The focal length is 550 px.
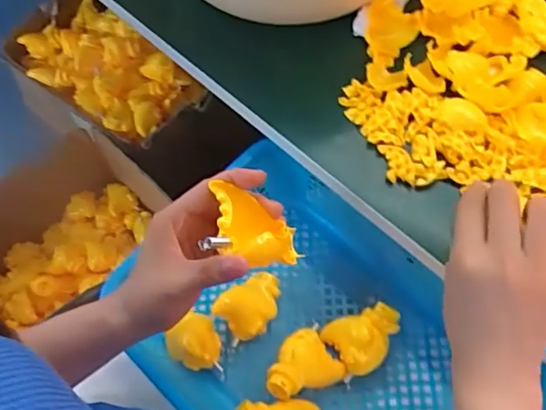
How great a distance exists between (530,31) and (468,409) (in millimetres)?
352

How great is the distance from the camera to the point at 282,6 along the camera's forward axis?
519 millimetres

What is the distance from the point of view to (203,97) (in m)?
1.023

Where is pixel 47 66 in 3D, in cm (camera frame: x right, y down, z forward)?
(-44.1, -27.1, 108.5)

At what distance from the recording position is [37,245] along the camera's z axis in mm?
1081

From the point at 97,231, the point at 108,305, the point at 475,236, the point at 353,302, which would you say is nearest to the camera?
the point at 475,236

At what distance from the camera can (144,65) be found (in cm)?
102.3

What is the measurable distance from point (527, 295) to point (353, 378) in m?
0.245

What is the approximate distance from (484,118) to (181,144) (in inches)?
23.38

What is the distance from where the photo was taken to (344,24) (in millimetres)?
551

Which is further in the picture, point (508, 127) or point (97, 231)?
point (97, 231)

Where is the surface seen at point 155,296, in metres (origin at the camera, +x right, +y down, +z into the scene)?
(-0.079, 0.062, 0.372)

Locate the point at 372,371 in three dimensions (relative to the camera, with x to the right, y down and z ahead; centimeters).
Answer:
(9.3, 15.6, 52.0)

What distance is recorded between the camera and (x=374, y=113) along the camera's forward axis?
492 mm

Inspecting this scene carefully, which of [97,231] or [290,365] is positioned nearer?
[290,365]

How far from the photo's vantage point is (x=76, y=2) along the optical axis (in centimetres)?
121.8

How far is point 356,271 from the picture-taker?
22.55 inches

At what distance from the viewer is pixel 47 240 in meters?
1.078

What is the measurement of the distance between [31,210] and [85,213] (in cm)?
14.1

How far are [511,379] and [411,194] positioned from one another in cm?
17.9

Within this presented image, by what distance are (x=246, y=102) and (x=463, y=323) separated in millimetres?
290

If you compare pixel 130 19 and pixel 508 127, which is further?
pixel 130 19

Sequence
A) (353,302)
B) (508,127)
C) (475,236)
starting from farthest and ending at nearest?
(353,302) → (508,127) → (475,236)
